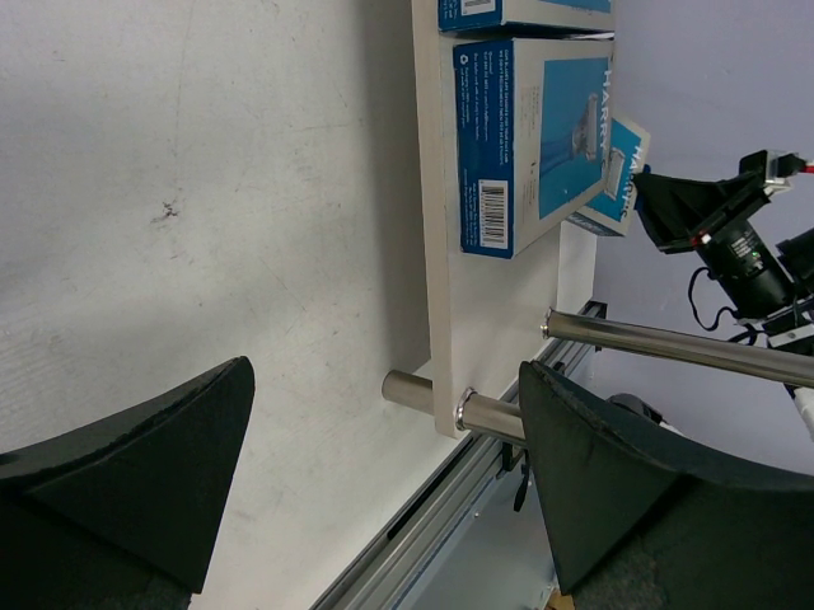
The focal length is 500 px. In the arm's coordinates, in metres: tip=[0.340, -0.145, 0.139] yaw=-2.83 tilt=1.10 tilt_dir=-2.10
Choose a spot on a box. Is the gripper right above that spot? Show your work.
Box: at (532, 98)
Where the gripper would land: (162, 307)
Gap right in the picture ≈ 0.163 m
Gap up in the picture ≈ 0.098 m
Picture right, in the arm's axes = (cos(yaw), sin(yaw)) = (cos(-2.83), sin(-2.83)) = (-0.952, -0.307)
Picture up, in the arm's axes = (-sin(yaw), cos(yaw)) = (0.307, -0.952)
Move = gap right * picture right + gap up * picture up = 0.163 * (-0.952, -0.307) + 0.098 * (0.307, -0.952) = (-0.125, -0.143) m
Goal = tip + move = (0.340, -0.145) + (-0.125, -0.143) = (0.215, -0.288) m
Length of the move = sqrt((-0.125)^2 + (-0.143)^2) = 0.190 m
Lined up (within 0.02 m)? 0.190 >= 0.02, so no
